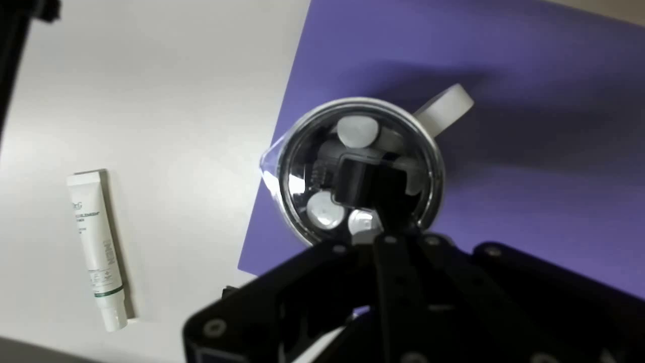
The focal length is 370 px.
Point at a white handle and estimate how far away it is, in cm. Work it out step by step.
Location: (446, 108)
Opposite edges: (434, 96), (454, 122)
Span in pixels = sqrt((454 - 434)**2 + (122 - 96)**2) = 33 px
True span ~ 1.8 cm
Depth = focal length * true span / span in pixels = 370 * 1.8 / 33 = 20.2 cm
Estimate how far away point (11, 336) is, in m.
0.381
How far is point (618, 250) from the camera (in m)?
0.263
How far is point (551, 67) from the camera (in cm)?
24.8
